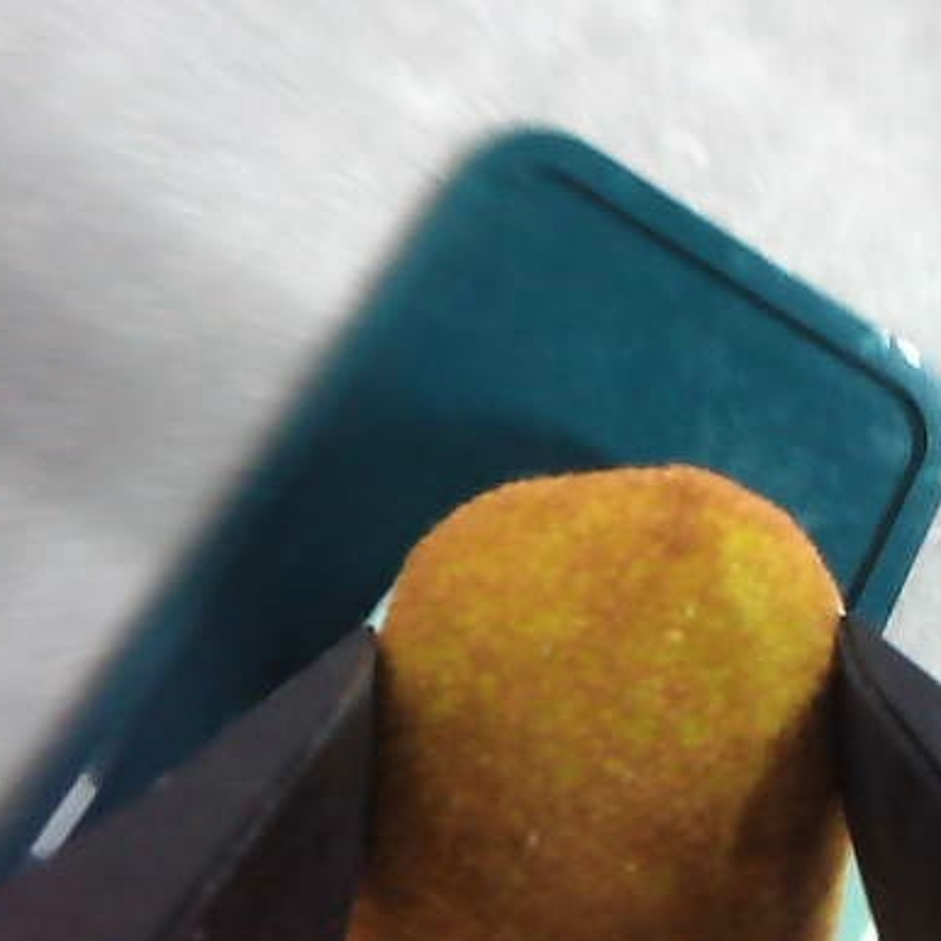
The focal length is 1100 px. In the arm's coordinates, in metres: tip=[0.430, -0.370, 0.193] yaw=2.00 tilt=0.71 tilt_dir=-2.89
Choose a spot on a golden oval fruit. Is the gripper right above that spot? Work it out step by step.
Golden oval fruit: pixel (608, 708)
Where the gripper would land: (619, 655)
Offset right in the image ≈ -0.004 m
Offset up in the image ≈ -0.007 m
Image right, in the arm's axes = (cos(yaw), sin(yaw)) = (cos(2.00), sin(2.00)) = (-0.416, 0.909)
Image up, in the arm's axes = (-sin(yaw), cos(yaw)) = (-0.909, -0.416)
Move = offset right × image right + offset up × image up = -0.004 × (-0.416, 0.909) + (-0.007) × (-0.909, -0.416) = (0.008, -0.001) m
Target = tip + move = (0.430, -0.370) + (0.008, -0.001) = (0.438, -0.371) m
Distance to move = √(0.008² + (-0.001)²) = 0.008 m
Lined up (within 0.02 m)? 0.008 < 0.02, so yes
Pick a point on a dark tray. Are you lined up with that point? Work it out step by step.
Dark tray: pixel (617, 340)
Where the gripper would land: (619, 655)
Offset right in the image ≈ 0.025 m
Offset up in the image ≈ 0.104 m
Image right, in the arm's axes = (cos(yaw), sin(yaw)) = (cos(2.00), sin(2.00)) = (-0.416, 0.909)
Image up, in the arm's axes = (-sin(yaw), cos(yaw)) = (-0.909, -0.416)
Move = offset right × image right + offset up × image up = 0.025 × (-0.416, 0.909) + 0.104 × (-0.909, -0.416) = (-0.105, -0.021) m
Target = tip + move = (0.430, -0.370) + (-0.105, -0.021) = (0.325, -0.391) m
Distance to move = √((-0.105)² + (-0.021)²) = 0.107 m
Lined up (within 0.02 m)? 0.107 ≥ 0.02, so no
